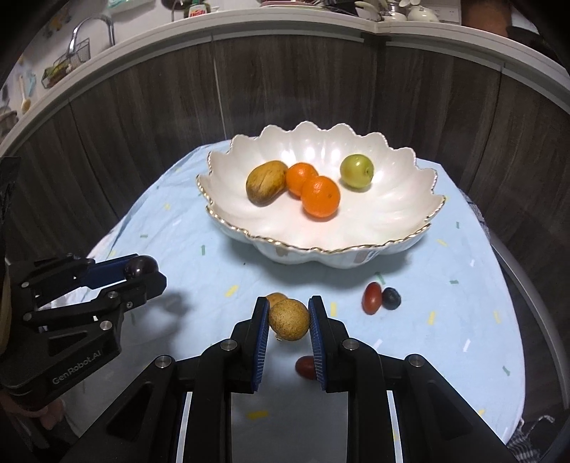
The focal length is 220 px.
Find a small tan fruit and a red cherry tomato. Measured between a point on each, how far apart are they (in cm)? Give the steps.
Small tan fruit: at (289, 319), depth ~ 10.3 cm
Red cherry tomato: at (305, 367), depth ~ 13.9 cm
Difference across the image ~ 5.2 cm
Depth difference = 13.9 - 10.3 = 3.6 cm
Distance = sqrt(difference across the image**2 + depth difference**2) = sqrt(5.2**2 + 3.6**2) = 6.3 cm
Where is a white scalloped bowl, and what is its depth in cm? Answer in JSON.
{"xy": [403, 199], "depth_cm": 25.2}
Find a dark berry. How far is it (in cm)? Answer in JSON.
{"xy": [391, 297], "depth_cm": 17.3}
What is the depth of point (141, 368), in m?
0.14
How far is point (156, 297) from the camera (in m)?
0.19
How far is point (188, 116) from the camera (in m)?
0.43
